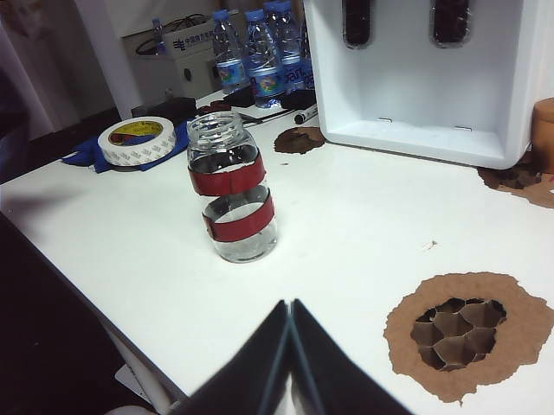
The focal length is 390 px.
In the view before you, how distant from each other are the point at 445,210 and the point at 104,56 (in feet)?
7.501

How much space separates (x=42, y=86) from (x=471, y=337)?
153.27 inches

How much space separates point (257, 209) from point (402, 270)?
0.130 metres

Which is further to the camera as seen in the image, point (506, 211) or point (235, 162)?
point (506, 211)

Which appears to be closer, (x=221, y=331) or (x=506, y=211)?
(x=221, y=331)

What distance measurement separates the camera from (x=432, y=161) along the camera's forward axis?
458mm

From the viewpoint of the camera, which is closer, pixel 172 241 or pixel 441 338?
pixel 441 338

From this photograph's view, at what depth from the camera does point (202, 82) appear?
191.0cm

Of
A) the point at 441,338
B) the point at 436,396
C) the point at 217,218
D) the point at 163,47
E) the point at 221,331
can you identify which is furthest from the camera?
the point at 163,47

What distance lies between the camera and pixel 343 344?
272 millimetres

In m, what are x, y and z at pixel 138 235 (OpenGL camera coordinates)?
(-0.160, -0.032, -0.441)

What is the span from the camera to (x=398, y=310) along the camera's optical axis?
287 millimetres

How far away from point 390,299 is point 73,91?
3.861 meters

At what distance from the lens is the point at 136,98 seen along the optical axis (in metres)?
2.193

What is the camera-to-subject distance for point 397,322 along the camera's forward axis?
0.914 feet

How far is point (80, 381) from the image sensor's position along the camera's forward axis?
115.3 centimetres

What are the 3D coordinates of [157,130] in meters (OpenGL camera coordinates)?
(-0.202, 0.124, -0.640)

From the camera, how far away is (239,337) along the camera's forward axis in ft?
0.966

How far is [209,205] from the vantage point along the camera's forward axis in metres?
0.332

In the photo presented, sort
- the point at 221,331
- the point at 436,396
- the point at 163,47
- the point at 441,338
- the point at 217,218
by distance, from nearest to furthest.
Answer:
the point at 436,396 < the point at 441,338 < the point at 221,331 < the point at 217,218 < the point at 163,47

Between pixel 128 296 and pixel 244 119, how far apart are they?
0.426 m

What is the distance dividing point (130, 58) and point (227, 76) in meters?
1.417

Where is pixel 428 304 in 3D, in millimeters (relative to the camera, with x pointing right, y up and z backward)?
(107, -71, -287)
